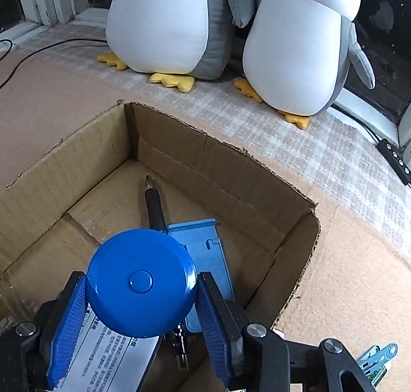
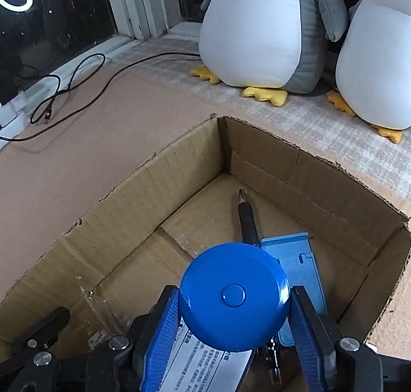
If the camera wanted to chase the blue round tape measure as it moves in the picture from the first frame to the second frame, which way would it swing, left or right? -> right
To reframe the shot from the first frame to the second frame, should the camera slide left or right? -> left
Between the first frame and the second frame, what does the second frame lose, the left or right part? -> right
